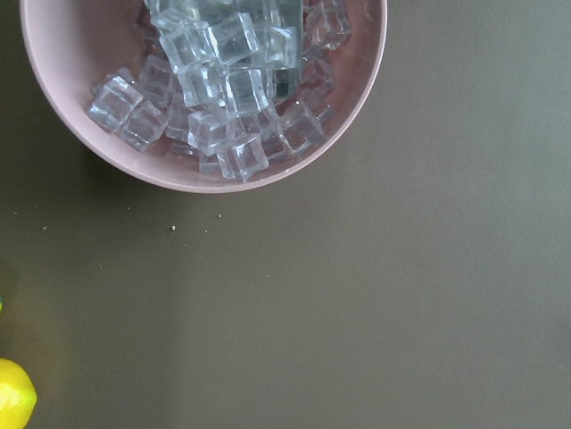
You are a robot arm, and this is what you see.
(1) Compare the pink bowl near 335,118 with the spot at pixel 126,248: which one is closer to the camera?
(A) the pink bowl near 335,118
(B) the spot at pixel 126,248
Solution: A
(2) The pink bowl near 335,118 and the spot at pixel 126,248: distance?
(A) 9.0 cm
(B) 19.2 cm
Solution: B
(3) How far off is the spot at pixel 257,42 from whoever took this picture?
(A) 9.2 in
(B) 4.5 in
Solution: A
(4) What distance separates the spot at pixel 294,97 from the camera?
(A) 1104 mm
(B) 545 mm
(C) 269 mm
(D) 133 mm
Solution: C
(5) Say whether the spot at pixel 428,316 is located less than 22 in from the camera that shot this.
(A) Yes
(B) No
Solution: A
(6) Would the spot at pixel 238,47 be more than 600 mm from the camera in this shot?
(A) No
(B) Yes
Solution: A
